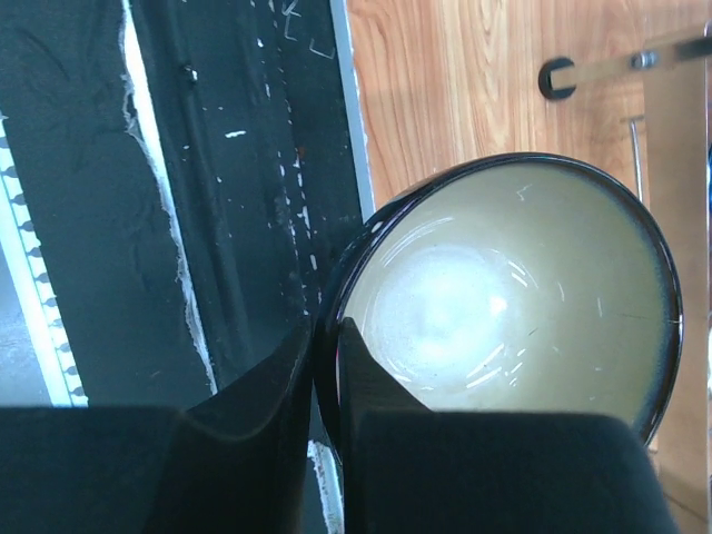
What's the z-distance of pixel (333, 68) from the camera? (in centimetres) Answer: 23 centimeters
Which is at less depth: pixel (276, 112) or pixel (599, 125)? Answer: Pixel (276, 112)
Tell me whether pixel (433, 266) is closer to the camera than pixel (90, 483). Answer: Nope
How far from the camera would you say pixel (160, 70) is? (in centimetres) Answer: 20 centimeters
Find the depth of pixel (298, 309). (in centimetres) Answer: 24 centimeters
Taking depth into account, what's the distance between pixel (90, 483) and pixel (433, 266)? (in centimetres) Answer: 16 centimeters
